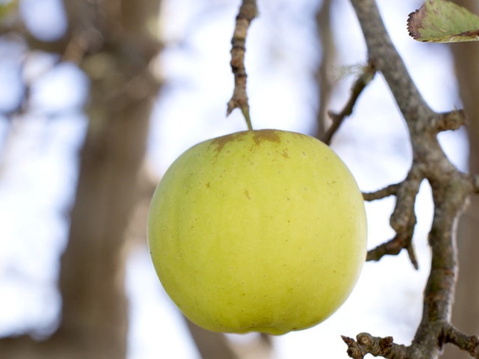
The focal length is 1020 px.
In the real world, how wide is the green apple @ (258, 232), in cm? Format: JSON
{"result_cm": 7.1}
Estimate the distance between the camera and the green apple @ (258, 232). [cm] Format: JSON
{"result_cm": 32.7}
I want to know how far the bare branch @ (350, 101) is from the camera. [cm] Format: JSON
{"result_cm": 36.8}
